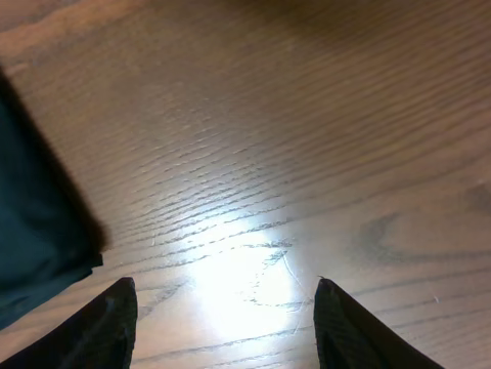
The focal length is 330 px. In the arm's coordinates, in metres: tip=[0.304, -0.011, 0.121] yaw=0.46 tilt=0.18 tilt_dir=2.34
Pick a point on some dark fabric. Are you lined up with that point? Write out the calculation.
Dark fabric: pixel (0, 247)
Where the gripper would land: (237, 184)
Gap right in the image ≈ -0.167 m
Gap up in the image ≈ -0.047 m
Image right, in the arm's axes = (cos(yaw), sin(yaw)) = (cos(0.46), sin(0.46)) = (0.896, 0.444)
Image up, in the arm's axes = (-sin(yaw), cos(yaw)) = (-0.444, 0.896)
Move = gap right × image right + gap up × image up = -0.167 × (0.896, 0.444) + (-0.047) × (-0.444, 0.896) = (-0.129, -0.116) m
New position = tip + move = (0.304, -0.011) + (-0.129, -0.116) = (0.175, -0.127) m
Distance to move = √((-0.129)² + (-0.116)²) = 0.173 m
Lined up (within 0.02 m)? 0.173 ≥ 0.02, so no
